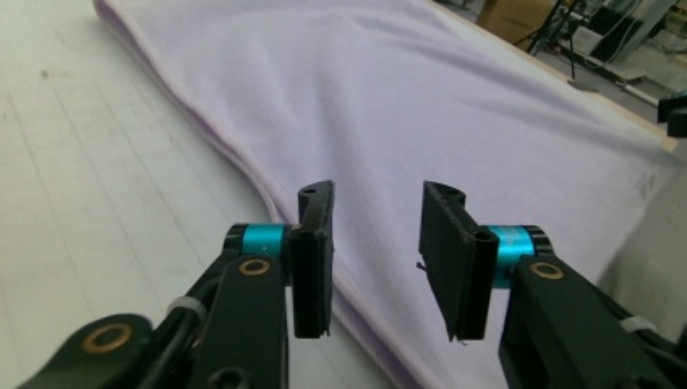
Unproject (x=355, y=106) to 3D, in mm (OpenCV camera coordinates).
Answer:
(9, -64, 254)

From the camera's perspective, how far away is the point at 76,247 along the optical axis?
0.14m

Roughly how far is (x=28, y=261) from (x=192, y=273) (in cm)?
5.7

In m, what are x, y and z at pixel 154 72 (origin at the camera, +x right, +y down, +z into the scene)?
(-0.122, -0.079, 0.225)

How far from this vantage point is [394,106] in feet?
0.91

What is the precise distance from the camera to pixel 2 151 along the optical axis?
0.16 meters

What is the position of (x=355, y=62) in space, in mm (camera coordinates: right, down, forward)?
(10, -115, 306)

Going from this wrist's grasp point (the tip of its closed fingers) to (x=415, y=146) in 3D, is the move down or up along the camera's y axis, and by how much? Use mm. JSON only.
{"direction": "up", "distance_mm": 41}

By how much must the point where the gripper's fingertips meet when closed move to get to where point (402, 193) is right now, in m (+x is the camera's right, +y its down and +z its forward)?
(0.025, -0.008, 0.095)

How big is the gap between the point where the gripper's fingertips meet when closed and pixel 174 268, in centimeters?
8.6

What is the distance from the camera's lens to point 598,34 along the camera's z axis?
273.0 centimetres

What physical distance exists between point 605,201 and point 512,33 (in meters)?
2.77

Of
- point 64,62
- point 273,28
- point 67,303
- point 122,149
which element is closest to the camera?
point 67,303

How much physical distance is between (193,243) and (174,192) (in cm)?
3.2

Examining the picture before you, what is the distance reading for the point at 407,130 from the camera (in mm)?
258

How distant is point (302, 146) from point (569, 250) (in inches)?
6.77

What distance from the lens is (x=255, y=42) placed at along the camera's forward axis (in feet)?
0.94

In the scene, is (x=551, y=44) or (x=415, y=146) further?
(x=551, y=44)

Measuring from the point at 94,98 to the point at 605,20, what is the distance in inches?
141.61

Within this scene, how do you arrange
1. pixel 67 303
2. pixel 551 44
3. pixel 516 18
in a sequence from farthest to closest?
pixel 551 44, pixel 516 18, pixel 67 303

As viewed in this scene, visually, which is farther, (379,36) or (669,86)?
(669,86)

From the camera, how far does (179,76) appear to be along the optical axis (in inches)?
8.98

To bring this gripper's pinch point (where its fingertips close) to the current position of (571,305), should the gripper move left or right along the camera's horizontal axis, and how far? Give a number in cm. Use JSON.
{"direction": "right", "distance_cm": 2.9}

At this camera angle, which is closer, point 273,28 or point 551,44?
point 273,28

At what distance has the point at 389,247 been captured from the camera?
0.17 meters

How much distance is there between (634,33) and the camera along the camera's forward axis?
2731mm

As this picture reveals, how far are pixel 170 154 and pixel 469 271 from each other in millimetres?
165
